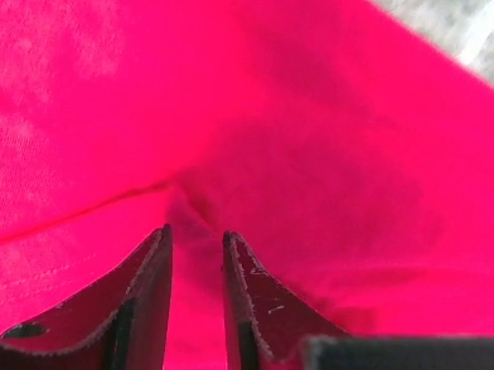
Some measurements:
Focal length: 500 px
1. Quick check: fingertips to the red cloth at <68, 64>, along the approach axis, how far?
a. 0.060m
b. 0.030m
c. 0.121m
b
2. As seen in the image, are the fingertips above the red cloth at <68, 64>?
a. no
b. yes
a
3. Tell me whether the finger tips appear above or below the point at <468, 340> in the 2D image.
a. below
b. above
b
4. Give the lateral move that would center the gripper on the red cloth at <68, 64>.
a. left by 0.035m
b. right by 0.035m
a
